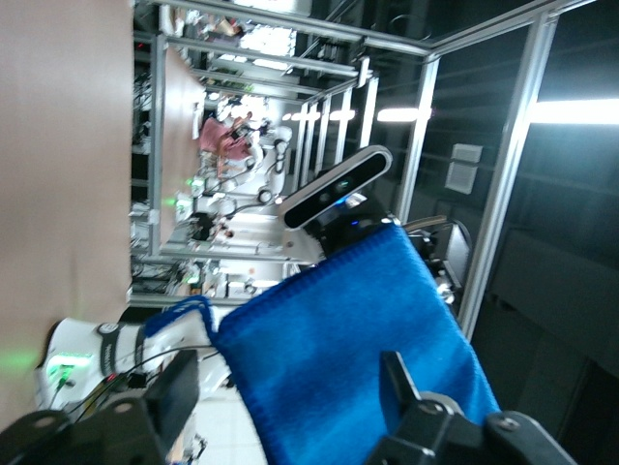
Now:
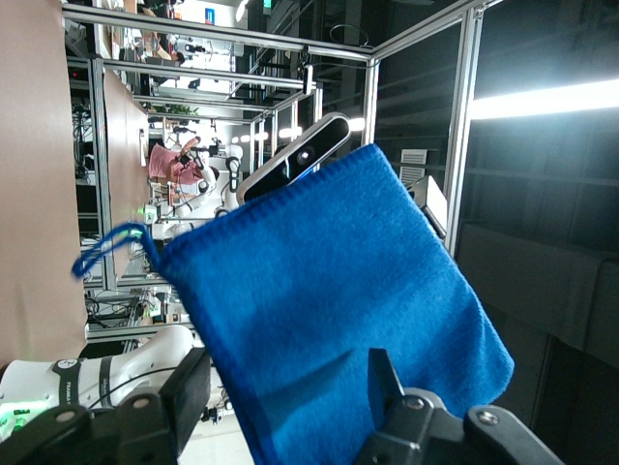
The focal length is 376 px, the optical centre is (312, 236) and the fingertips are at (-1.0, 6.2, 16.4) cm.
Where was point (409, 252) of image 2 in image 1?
[416, 320]
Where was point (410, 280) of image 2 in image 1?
[415, 346]
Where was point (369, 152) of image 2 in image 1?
[390, 235]
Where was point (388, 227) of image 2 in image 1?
[400, 299]
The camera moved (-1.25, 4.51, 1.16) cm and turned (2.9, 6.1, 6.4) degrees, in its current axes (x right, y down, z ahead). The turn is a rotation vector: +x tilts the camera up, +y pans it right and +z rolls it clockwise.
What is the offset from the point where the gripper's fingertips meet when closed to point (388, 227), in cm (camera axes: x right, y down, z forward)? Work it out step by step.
Match in image 1: (400, 299)
Lens distortion: small
Corrected for the turn = (400, 299) rotated by (-2.9, -6.1, -6.4) degrees = (367, 309)
Disparity in y = 309 − 227 = 82 px
Pixels from centre = 309 − 236 = 73 px
Depth = (focal length × move down − pixels from centre × move ahead) ÷ disparity = (376 × 4.51 − 73 × 1.16) ÷ 82 = (1695.76 − 84.68) ÷ 82 = 1611.08 ÷ 82 = 19.6 cm
Right of the camera = (x − centre x) × depth ÷ focal length = (388 − 312) × 19.6 ÷ 376 = 4.0 cm
Down from the camera = (y − centre y) × depth ÷ focal length = (227 − 236) × 19.6 ÷ 376 = -0.5 cm
From the fingertips = (right, down, depth) − fingertips = (4.0, -0.5, 19.6) − (-1.0, 6.2, 16.4) = (5.0, -6.7, 3.2) cm
Is that point where the fingertips would close? no
